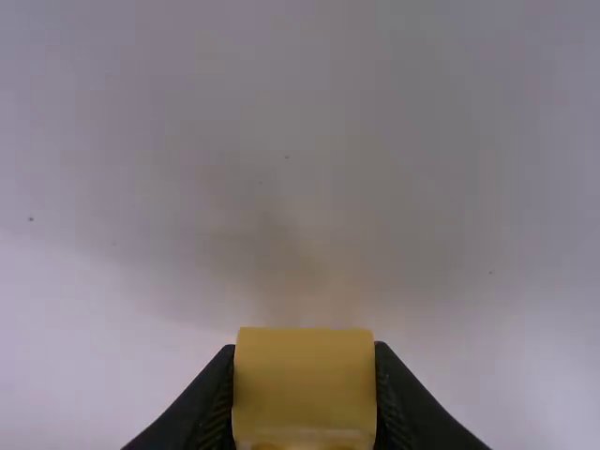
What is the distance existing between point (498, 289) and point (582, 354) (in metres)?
0.042

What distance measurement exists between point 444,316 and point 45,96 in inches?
4.74

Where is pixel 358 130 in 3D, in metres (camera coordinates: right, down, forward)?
(0.012, -0.021, 0.079)

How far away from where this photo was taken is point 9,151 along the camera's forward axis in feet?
0.312

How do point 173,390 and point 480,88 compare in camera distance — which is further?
point 173,390

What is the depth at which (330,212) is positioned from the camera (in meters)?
0.093

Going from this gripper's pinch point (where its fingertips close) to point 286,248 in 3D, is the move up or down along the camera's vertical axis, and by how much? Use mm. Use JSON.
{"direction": "up", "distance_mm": 29}

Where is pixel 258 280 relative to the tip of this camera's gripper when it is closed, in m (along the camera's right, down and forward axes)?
(-0.014, -0.019, 0.018)

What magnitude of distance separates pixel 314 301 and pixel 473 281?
46 mm

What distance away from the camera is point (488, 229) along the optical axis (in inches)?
3.53

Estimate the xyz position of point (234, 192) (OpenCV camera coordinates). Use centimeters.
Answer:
(-1.7, -0.9, 9.3)

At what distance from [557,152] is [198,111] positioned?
7.7cm

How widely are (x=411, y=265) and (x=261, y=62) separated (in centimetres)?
6.4

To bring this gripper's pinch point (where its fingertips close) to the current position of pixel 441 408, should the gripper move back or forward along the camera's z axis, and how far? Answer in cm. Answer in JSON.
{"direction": "back", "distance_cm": 3.3}

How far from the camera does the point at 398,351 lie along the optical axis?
125 millimetres

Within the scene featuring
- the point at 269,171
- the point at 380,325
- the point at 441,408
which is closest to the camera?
the point at 441,408

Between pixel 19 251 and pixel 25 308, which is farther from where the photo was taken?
pixel 25 308

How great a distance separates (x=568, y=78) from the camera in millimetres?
67

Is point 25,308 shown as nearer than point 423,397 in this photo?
No

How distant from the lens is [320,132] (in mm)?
80

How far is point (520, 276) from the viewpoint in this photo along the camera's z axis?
9.8 cm

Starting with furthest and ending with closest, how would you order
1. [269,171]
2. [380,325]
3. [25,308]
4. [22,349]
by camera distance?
[22,349] > [25,308] > [380,325] > [269,171]

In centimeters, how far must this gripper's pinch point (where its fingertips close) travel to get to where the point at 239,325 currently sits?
4.0

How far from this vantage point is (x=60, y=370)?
168 mm

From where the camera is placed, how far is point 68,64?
7.8 centimetres

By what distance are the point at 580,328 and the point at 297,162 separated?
96 millimetres

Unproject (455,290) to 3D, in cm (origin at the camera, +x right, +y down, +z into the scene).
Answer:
(4.4, 1.7, 10.4)
